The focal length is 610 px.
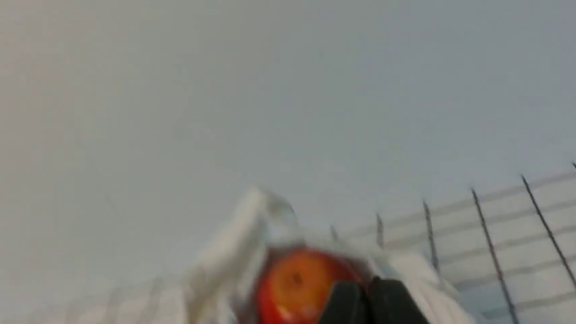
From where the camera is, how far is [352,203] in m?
0.650

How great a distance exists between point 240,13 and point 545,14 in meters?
0.279

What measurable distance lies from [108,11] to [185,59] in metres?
0.076

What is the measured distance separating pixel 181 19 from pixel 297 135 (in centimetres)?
15.5

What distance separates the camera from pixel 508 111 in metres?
0.596

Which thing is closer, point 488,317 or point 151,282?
point 488,317

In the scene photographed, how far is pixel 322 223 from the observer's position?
661mm

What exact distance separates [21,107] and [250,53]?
0.742 ft

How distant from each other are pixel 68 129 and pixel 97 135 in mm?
27

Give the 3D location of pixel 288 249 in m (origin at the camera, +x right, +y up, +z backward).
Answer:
(0.001, -0.066, -0.463)

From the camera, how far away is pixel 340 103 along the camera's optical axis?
59.9 centimetres

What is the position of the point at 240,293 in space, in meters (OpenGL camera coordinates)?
(-0.033, -0.093, -0.436)

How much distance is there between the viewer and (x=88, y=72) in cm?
59.5

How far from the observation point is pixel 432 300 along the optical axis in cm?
39.1

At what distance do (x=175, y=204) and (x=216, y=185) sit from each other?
1.93 inches

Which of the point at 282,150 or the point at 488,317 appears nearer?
the point at 488,317

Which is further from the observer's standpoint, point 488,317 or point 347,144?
point 347,144

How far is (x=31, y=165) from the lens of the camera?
0.646 m

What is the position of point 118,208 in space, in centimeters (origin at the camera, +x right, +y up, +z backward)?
(-17.5, -4.9, -66.3)

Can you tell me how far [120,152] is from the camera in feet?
2.078

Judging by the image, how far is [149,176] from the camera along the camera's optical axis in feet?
2.113
